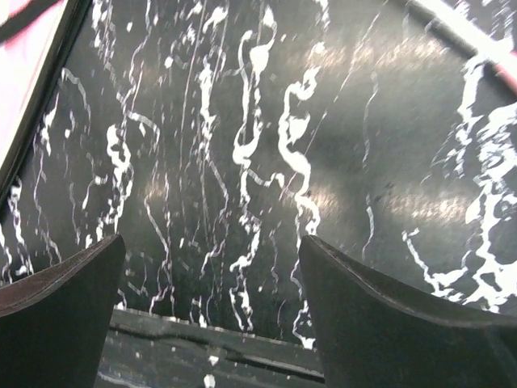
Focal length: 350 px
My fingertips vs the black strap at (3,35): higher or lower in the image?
lower
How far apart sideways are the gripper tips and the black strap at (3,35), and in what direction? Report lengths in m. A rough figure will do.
left by 0.21 meters
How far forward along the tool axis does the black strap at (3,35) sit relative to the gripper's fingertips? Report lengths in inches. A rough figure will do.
10 inches
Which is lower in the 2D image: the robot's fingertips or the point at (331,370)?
the point at (331,370)
